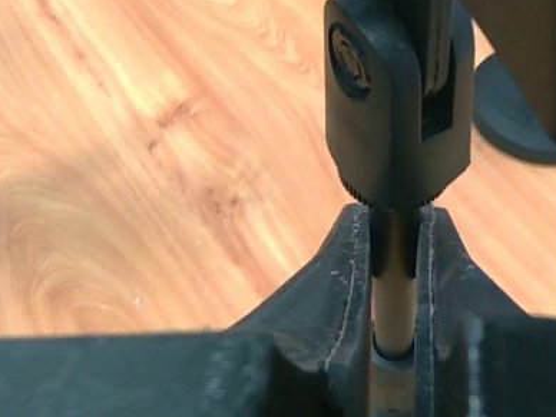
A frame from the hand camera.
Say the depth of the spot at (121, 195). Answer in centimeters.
43.2 centimeters

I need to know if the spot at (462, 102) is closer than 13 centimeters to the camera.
yes

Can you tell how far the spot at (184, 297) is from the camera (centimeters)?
38.8 centimeters

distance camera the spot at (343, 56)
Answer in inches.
3.4 inches

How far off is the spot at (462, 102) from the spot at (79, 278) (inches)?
13.7 inches

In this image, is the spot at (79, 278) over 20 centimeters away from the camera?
yes

